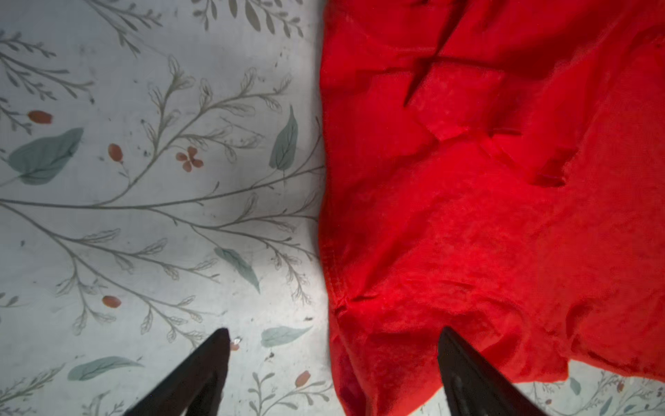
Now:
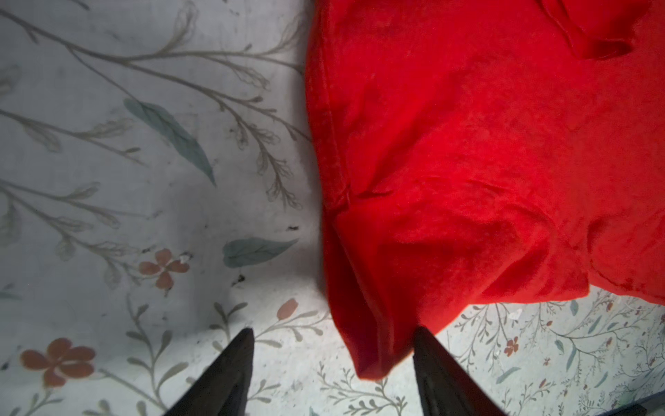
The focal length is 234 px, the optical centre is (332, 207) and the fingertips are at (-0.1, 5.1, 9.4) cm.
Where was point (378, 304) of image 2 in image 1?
[366, 384]
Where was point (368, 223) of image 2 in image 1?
[361, 318]
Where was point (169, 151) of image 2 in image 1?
[235, 274]
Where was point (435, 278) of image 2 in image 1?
[412, 363]
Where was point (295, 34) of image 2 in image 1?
[313, 199]
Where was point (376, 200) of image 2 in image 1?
[367, 301]
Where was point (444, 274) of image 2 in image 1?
[420, 360]
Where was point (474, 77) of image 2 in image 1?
[437, 212]
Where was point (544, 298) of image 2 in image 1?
[525, 379]
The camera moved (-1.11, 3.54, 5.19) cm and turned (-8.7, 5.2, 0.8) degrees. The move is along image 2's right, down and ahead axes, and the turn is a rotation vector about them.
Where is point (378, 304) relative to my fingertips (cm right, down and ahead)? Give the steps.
Match in image 1: (366, 384)
Lens distortion: small
With the camera's turn undone = (366, 384) rotated by (8.7, -5.2, -0.8) degrees = (344, 332)
Disparity in x = 344 - 378 = -34 px
Pixels from centre = 344 - 332 = 12 px
Depth = (focal length · move right - pixels from centre · move ahead) / disparity = (234 · (-1.11) - 12 · 5.19) / (-34) = (-259.74 - 62.28) / (-34) = -322.02 / (-34) = 9.5 cm
Right of the camera ≈ 1.9 cm
Down from the camera ≈ 3.7 cm
From the fingertips = (right, down, depth) - fingertips = (1.9, 3.7, 9.5) - (-0.1, 5.1, 9.4) = (2.0, -1.4, 0.1) cm
Between the fingers? maybe
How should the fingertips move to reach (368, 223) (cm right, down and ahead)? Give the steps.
Match in image 1: (361, 318)
Lens distortion: small, but non-square pixels can throw off triangulation
Depth by eye ≈ 10.6 cm
Right of the camera = (x - centre x) · depth / focal length = (368 - 332) · 10.6 / 234 = 1.6 cm
Down from the camera = (y - centre y) · depth / focal length = (223 - 207) · 10.6 / 234 = 0.7 cm
From the fingertips = (right, down, depth) - fingertips = (1.6, 0.7, 10.6) - (-0.1, 5.1, 9.4) = (1.7, -4.4, 1.2) cm
Between the fingers? no
